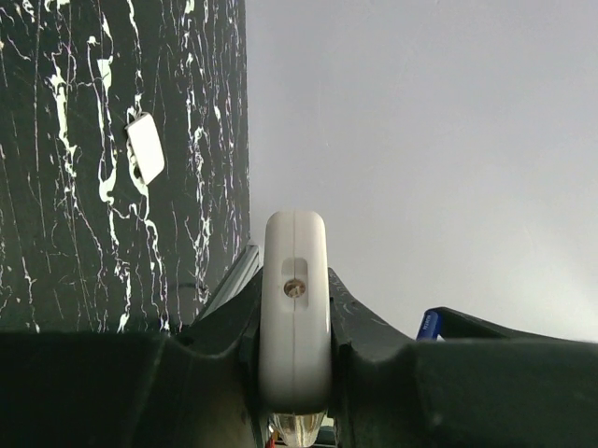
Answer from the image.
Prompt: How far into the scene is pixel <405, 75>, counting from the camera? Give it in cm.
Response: It's 67.6 cm away.

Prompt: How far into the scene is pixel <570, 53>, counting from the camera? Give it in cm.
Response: It's 64.1 cm away.

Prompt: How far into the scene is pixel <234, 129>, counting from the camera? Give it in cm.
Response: It's 56.1 cm away.

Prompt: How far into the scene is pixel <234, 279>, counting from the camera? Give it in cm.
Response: It's 62.1 cm away.

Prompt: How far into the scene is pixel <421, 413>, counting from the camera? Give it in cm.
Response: It's 3.3 cm away.

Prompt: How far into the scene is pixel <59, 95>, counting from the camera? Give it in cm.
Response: It's 19.8 cm away.

